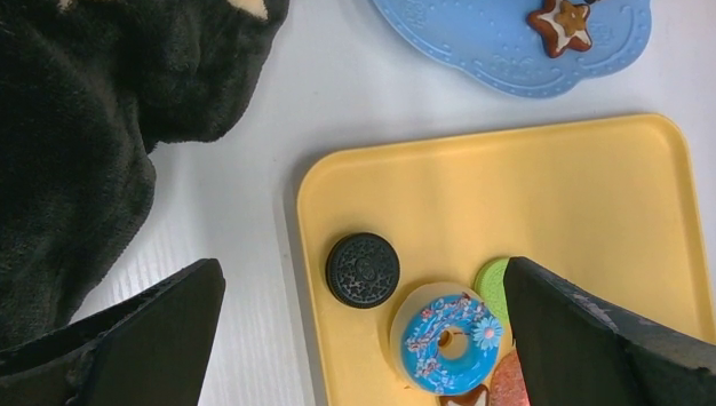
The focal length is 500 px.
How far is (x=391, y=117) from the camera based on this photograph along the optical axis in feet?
1.067

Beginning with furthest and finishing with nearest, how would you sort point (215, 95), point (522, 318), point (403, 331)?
point (403, 331), point (215, 95), point (522, 318)

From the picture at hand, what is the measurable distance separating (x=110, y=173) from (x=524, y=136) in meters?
0.266

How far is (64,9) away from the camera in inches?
5.77

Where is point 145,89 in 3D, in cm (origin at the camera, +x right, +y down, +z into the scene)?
(-8.6, -4.6, 20.3)

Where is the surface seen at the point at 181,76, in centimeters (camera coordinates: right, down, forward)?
(-7.4, -5.3, 20.9)

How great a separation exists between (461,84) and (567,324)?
26.0 centimetres

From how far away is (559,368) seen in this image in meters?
0.110

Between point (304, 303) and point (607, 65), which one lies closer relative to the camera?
point (304, 303)

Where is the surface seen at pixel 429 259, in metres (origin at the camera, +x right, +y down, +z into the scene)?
(0.047, 0.037, 0.324)

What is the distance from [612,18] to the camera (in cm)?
36.9

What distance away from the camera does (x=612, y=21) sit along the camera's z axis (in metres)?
0.368

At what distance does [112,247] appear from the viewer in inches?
9.08

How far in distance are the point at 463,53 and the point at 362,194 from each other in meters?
0.120

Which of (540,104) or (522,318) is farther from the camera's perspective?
(540,104)

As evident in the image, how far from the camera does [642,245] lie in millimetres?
370

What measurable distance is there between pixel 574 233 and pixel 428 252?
116mm

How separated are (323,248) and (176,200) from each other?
0.090 m

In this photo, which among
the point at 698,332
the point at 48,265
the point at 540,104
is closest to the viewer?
the point at 48,265

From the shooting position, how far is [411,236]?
0.321 meters

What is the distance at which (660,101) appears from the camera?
15.18 inches

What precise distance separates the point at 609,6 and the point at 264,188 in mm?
292

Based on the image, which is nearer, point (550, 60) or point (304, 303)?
point (304, 303)
